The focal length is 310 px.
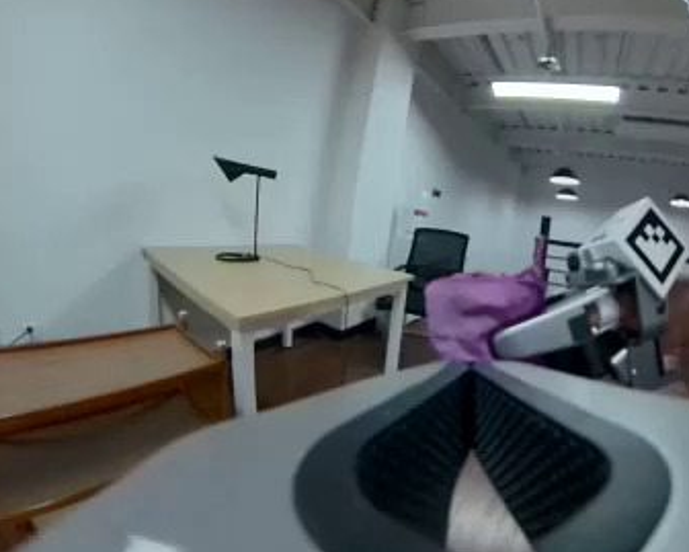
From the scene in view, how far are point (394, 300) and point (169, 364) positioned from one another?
1073 millimetres

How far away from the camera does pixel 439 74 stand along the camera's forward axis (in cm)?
267.9

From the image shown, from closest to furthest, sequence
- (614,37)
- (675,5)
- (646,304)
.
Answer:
(646,304) < (675,5) < (614,37)

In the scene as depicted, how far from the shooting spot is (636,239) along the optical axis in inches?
6.95

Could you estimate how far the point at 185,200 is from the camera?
155.1 centimetres

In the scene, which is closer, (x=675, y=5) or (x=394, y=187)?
(x=675, y=5)

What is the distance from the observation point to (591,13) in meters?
0.999

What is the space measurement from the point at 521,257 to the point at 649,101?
286.4 centimetres

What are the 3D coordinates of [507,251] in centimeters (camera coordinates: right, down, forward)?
(248.7, -32.2, 433.5)

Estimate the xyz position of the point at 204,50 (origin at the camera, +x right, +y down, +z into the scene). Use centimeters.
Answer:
(-77.8, -106.1, 132.5)

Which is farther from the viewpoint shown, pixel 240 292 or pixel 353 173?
pixel 353 173

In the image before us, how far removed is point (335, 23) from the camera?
5.722 ft

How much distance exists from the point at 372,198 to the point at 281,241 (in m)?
0.702

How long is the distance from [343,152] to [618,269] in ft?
6.976

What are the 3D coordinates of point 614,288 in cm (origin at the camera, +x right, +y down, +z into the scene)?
(20.7, 1.9, 18.5)

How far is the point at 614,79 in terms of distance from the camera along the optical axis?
1833 millimetres

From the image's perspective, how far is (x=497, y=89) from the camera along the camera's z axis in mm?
2057

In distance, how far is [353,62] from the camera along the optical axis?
1.978 meters

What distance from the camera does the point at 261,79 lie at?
5.204 feet

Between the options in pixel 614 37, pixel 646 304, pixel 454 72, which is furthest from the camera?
pixel 454 72

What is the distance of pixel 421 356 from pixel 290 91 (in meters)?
1.964

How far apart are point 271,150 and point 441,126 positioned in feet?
6.936

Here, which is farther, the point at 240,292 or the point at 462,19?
the point at 462,19
